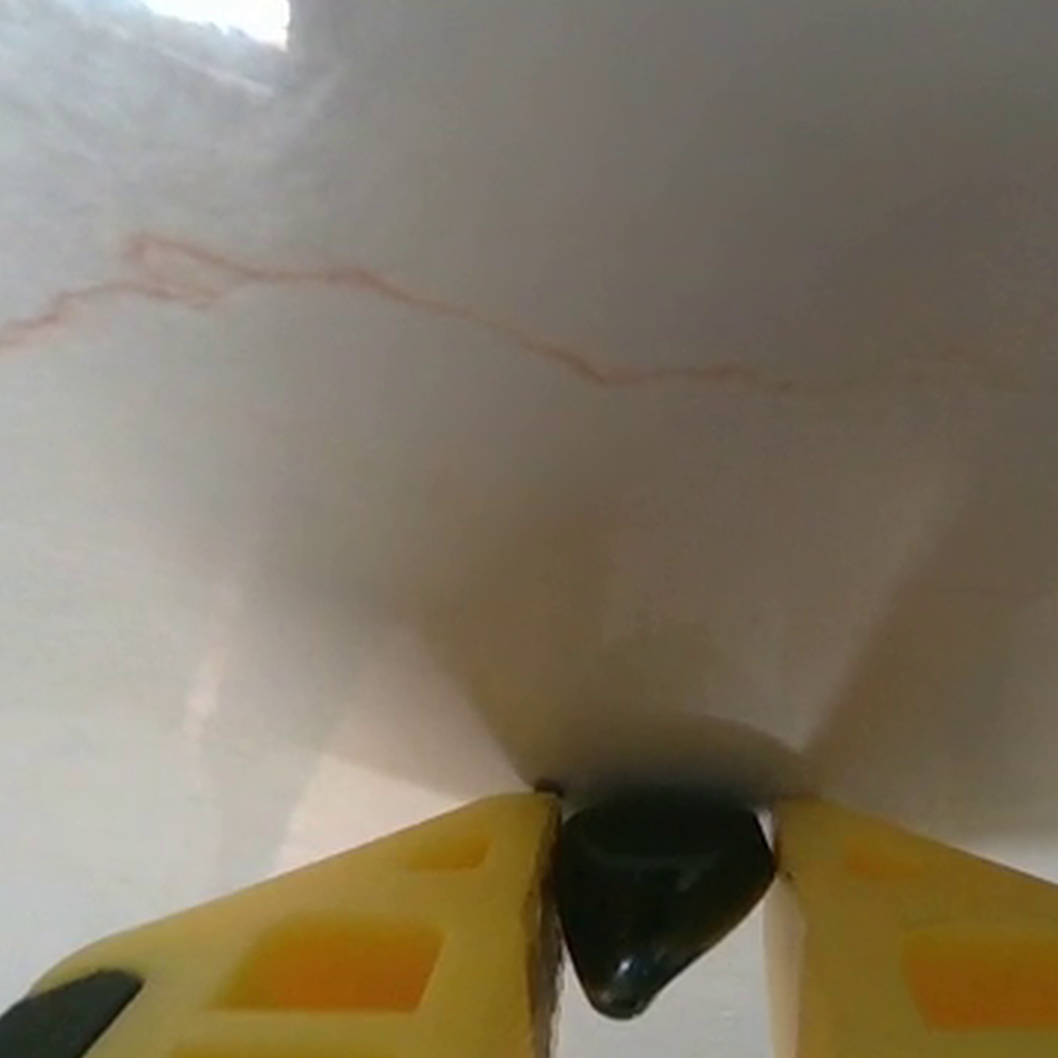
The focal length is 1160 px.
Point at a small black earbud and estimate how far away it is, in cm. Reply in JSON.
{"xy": [657, 888], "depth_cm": 8.1}
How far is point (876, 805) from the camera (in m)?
0.09
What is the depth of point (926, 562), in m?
0.07
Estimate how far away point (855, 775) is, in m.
0.09
